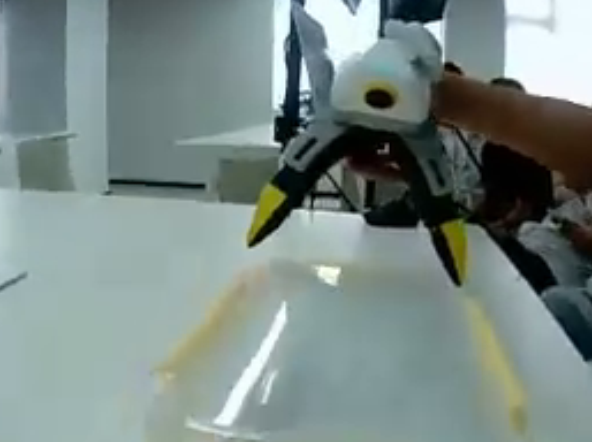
From the viewpoint of this photo, the spot at (x=574, y=26) is 4.32 meters away.
In this photo, of the spot at (x=316, y=258) and the spot at (x=392, y=130), the more distant one is the spot at (x=316, y=258).
The scene depth at the spot at (x=67, y=143) is 3.89 meters.
Seen from the camera, the spot at (x=190, y=79) lies at a depth of 4.96 meters.
The spot at (x=399, y=12) lies at roughly 1.70 meters from the camera.
